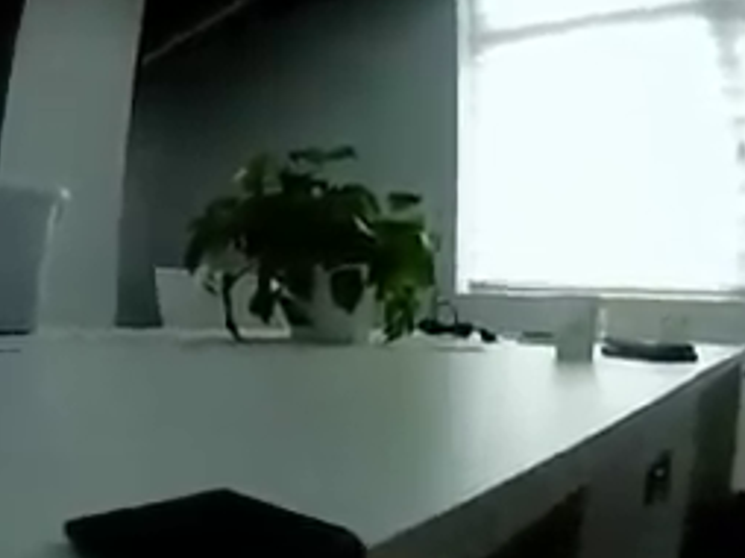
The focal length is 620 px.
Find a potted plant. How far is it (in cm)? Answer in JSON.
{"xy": [324, 245], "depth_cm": 97.9}
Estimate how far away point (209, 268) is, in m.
1.017
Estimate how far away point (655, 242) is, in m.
2.194
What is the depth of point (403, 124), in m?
3.036
